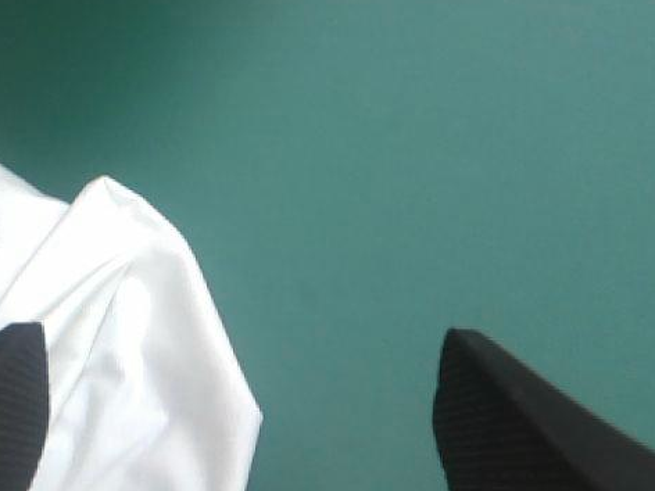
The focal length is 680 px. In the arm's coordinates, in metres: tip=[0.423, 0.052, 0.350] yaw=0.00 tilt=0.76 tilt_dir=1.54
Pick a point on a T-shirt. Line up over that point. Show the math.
T-shirt: at (71, 308)
Going straight down, the gripper lands at: (219, 444)
Error right in the image ≈ -0.082 m
Error up in the image ≈ 0.069 m
Image right, in the arm's axes = (cos(yaw), sin(yaw)) = (cos(0.00), sin(0.00)) = (1.000, 0.000)
Image up, in the arm's axes = (-sin(yaw), cos(yaw)) = (0.000, 1.000)
Move = error right × image right + error up × image up = -0.082 × (1.000, 0.000) + 0.069 × (0.000, 1.000) = (-0.082, 0.069) m
Target = tip + move = (0.423, 0.052) + (-0.082, 0.069) = (0.341, 0.121) m
Distance to move = √((-0.082)² + 0.069²) = 0.107 m
Lined up before moving (within 0.02 m)? 0.107 ≥ 0.02, so no
